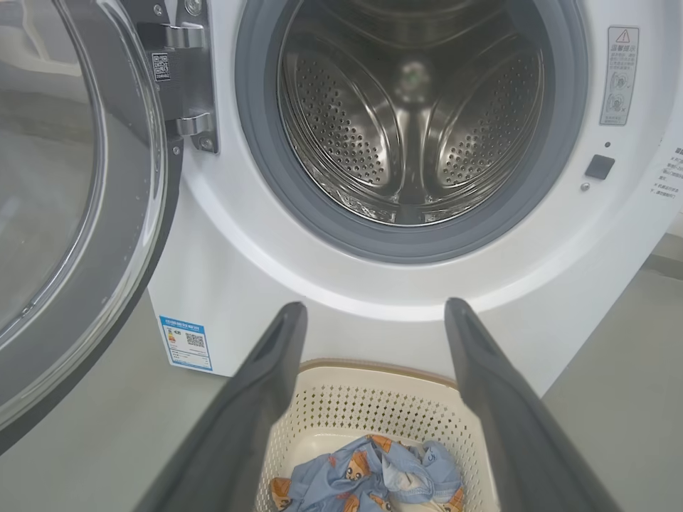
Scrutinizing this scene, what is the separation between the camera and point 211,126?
348mm

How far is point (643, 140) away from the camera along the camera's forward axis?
284 mm

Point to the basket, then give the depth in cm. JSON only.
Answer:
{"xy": [371, 405], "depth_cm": 51.7}

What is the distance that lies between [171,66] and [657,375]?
1.012 metres

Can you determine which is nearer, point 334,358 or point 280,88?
point 280,88

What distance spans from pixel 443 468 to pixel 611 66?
1.502ft

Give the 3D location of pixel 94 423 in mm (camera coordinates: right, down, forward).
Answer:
(-336, 229, 515)

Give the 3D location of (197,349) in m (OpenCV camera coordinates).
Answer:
(-0.206, 0.136, 0.538)

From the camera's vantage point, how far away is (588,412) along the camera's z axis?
1.962ft

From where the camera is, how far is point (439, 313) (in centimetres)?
43.8

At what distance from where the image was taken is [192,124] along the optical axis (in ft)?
1.084

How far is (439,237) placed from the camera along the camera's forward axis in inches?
15.37

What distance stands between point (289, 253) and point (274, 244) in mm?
20

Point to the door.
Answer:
[23,213]

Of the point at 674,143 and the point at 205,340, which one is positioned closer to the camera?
the point at 674,143

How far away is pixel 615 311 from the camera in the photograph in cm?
85.0

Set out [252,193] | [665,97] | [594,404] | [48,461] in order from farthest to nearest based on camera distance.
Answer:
[594,404]
[48,461]
[252,193]
[665,97]

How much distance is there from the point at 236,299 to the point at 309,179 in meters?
0.185

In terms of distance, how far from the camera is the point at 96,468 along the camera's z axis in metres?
0.470
